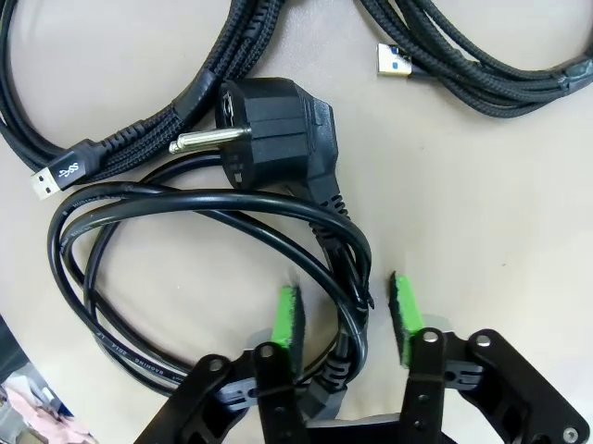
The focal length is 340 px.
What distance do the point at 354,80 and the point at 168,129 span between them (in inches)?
2.89

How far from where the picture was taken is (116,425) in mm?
224

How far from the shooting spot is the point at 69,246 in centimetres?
12.9

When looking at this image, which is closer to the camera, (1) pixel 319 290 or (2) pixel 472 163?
(2) pixel 472 163

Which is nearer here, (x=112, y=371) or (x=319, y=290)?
(x=319, y=290)

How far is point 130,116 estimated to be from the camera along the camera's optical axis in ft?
0.417

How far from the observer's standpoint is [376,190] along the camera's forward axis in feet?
0.451

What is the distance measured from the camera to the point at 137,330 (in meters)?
0.174

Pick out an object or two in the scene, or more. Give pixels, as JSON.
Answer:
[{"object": "power cord", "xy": [231, 199]}]

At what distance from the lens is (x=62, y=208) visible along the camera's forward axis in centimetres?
11.9

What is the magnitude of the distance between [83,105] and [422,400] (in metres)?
0.172

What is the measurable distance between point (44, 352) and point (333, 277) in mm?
231

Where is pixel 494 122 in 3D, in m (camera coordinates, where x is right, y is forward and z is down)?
(0.085, 0.123, -0.045)

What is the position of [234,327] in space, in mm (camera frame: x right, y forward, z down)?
(-33, 169, 53)

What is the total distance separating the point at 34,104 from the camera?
123 millimetres

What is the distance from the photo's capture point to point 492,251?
0.147 meters

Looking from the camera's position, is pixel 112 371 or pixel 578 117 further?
pixel 112 371

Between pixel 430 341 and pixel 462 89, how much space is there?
0.093m
